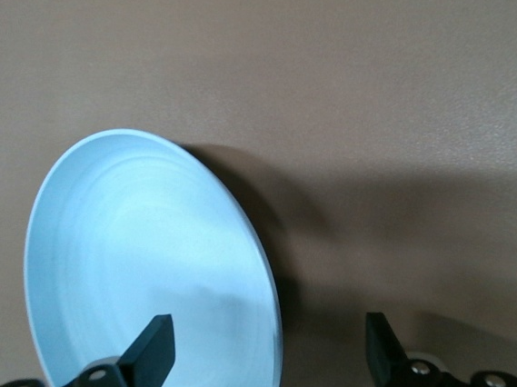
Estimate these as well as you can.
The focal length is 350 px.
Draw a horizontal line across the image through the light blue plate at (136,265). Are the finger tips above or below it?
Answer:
below
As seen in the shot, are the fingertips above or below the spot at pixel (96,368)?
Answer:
above
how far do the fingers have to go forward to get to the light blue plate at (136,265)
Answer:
approx. 0.07 m
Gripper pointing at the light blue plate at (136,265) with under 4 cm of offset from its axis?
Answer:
no
